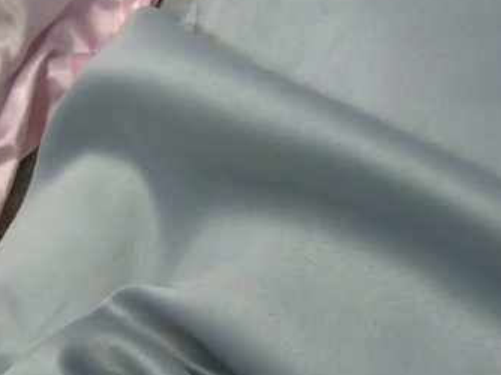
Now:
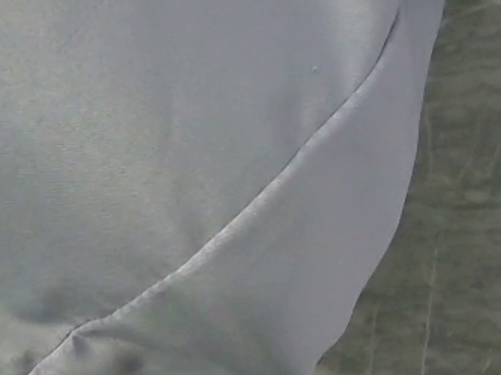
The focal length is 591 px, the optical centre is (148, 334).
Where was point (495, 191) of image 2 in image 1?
out of view
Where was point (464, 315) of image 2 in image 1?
out of view
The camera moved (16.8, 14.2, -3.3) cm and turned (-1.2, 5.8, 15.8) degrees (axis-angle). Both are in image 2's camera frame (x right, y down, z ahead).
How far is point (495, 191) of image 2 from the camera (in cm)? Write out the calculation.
Same point in image 1: out of view, so can't triangulate
Depth ~ 25.9 cm
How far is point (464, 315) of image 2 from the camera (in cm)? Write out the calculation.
Same point in image 1: out of view, so can't triangulate
Depth ~ 26.2 cm
